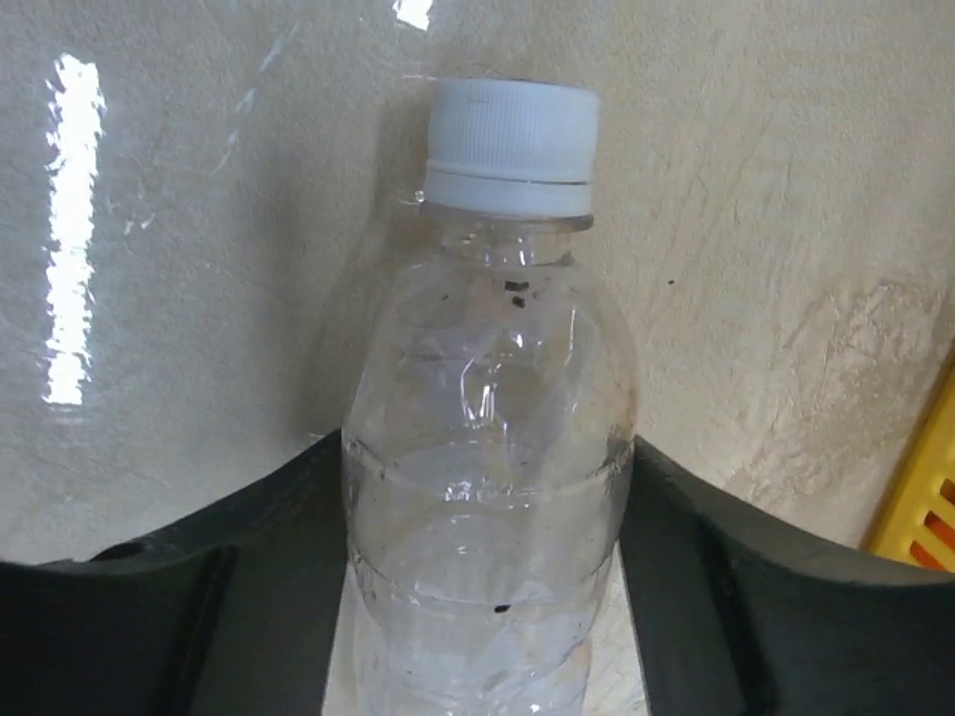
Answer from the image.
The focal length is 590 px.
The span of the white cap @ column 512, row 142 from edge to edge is 1.2 in.
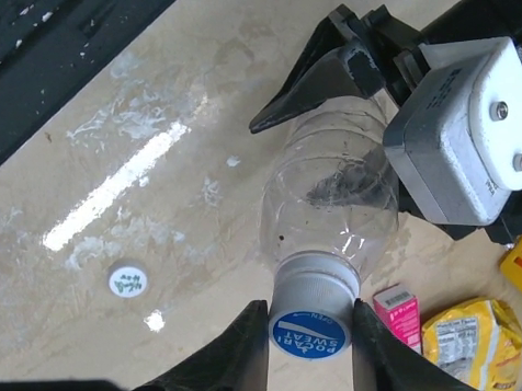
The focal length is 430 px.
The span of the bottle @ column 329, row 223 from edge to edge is 2.2 in.
